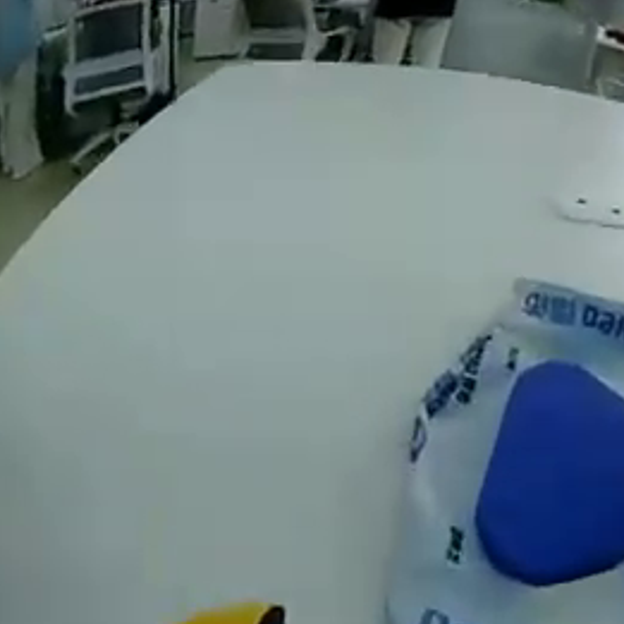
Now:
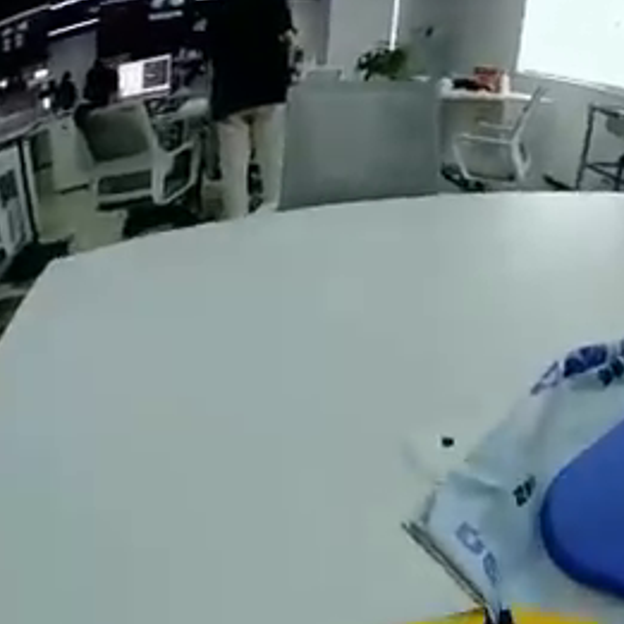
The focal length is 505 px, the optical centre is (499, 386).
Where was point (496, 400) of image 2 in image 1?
[623, 199]
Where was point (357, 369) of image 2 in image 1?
[515, 156]
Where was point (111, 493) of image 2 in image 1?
[293, 171]
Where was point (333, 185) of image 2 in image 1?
hidden
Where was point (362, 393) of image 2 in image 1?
[518, 167]
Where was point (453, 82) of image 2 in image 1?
[606, 31]
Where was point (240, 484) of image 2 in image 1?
[412, 184]
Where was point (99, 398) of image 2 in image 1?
[286, 130]
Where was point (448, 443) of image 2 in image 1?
[583, 206]
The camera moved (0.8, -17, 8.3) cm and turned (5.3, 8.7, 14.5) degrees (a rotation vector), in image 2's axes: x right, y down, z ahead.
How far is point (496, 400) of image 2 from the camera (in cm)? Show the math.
Same point in image 1: (623, 199)
Lens distortion: too large to triangulate
Depth by eye ≈ 41.4 cm
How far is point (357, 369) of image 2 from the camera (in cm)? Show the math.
Same point in image 1: (515, 156)
Lens distortion: too large to triangulate
Depth by eye ≈ 42.6 cm
